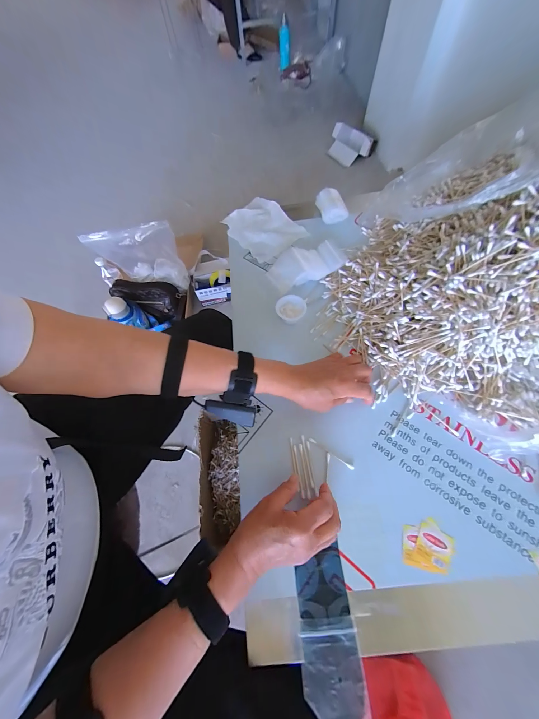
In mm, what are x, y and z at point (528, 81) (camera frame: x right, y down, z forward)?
(1224, -1314, 1177)

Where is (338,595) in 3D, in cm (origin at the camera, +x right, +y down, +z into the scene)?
(8.4, 28.9, 30.5)

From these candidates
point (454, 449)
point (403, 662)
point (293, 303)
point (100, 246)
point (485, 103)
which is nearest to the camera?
point (454, 449)

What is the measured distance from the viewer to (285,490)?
12.17 inches

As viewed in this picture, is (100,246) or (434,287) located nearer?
(434,287)

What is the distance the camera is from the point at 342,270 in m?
0.493

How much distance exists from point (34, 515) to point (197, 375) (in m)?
0.173

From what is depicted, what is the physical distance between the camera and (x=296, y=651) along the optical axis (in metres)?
0.284

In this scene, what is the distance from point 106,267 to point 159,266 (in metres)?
0.212

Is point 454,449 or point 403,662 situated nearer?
point 454,449

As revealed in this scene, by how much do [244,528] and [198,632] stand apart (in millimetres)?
90

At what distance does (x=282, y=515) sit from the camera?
0.917 ft

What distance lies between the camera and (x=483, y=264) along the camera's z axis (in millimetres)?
324

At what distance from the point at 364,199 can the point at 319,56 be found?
2.207 metres

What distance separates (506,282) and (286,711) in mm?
545

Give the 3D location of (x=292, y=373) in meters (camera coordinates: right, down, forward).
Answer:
(0.031, 0.019, 0.344)

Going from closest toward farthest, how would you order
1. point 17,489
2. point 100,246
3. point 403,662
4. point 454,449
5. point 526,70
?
point 17,489, point 454,449, point 403,662, point 100,246, point 526,70

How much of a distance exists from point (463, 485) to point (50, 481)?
47.0 cm

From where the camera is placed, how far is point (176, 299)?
950mm

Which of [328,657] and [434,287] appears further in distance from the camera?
[434,287]

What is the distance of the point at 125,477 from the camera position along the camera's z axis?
1.276 feet

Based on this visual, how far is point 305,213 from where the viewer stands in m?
0.602

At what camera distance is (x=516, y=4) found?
0.960 meters
